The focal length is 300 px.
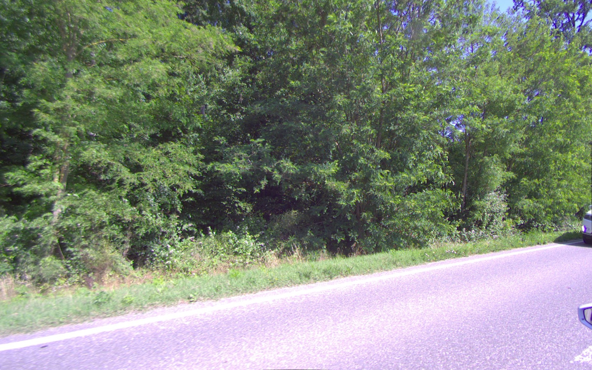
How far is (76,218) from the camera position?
22.7 feet

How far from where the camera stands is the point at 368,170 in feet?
30.2

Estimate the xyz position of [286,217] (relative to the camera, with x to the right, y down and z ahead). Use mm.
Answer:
(-380, 988, 10208)

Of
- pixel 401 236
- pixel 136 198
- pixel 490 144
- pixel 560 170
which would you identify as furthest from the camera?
pixel 560 170

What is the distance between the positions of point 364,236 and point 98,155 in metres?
7.65

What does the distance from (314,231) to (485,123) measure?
8042mm

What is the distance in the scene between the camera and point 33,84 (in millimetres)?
6648

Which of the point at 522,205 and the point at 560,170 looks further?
the point at 560,170

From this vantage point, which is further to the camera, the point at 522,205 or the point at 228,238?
the point at 522,205

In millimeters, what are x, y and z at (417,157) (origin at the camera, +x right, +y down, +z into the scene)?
(4101, -976, 10419)

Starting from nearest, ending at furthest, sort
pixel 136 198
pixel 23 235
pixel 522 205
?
1. pixel 23 235
2. pixel 136 198
3. pixel 522 205

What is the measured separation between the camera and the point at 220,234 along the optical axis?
9.64 m

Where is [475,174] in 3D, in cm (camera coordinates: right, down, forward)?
(774, -54, 1324)

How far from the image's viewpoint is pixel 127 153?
7877 millimetres

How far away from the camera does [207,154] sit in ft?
38.6

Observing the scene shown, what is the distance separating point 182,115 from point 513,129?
13.4 metres

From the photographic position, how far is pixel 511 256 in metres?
7.13

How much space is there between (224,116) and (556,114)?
1607 cm

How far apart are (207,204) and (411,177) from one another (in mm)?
7012

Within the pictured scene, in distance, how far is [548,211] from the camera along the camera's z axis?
1634cm

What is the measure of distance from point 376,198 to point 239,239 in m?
4.44

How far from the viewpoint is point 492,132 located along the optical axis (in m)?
12.7

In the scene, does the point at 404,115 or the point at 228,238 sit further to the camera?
the point at 228,238
